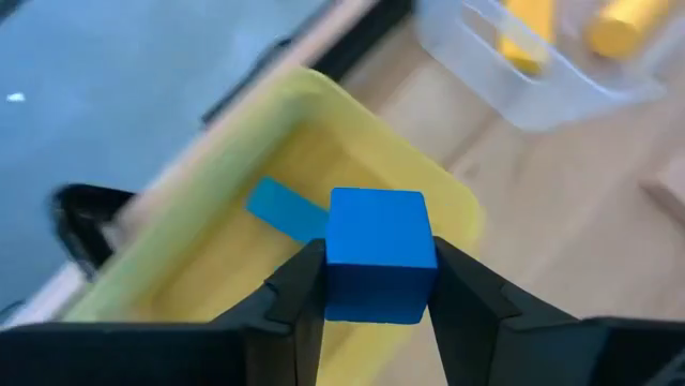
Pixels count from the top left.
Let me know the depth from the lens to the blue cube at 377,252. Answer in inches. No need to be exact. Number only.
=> 3
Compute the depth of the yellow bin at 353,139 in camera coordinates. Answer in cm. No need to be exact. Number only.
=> 22
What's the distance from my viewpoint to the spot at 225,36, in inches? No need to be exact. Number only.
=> 45
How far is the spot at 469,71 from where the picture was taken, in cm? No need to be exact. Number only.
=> 22
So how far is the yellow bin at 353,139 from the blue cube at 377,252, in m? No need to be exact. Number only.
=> 0.14
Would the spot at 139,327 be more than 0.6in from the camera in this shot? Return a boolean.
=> True
